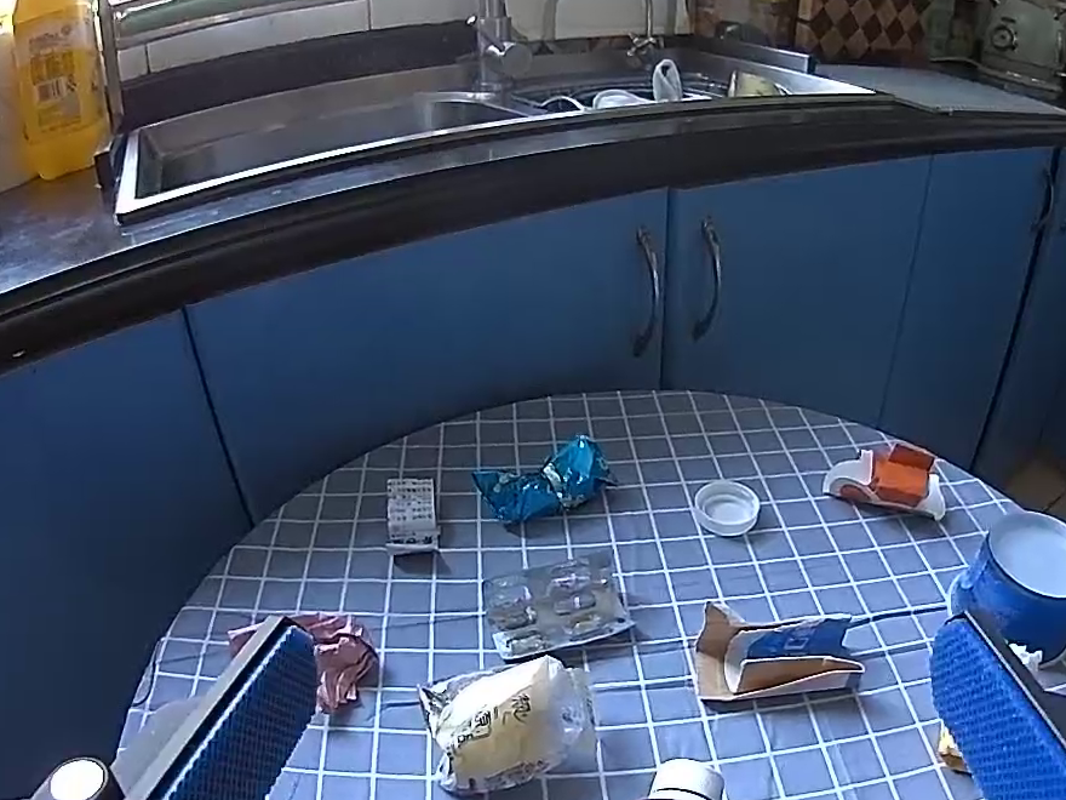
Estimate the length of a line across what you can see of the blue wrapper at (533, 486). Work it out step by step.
Real size ≈ 8.0 cm
Edge pixels: (482, 503), (607, 463)
Apparent size = √((607 - 482)² + (503 - 463)²) = 131 px
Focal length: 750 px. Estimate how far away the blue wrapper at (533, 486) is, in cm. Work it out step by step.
Distance = focal length · real size / apparent size = 750 · 8.0 / 131 = 45.8 cm
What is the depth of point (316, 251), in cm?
42.8
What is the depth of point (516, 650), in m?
0.361
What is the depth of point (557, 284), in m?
0.547
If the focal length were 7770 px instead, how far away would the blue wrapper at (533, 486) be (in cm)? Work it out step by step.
Distance = focal length · real size / apparent size = 7770 · 8.0 / 131 = 474.5 cm
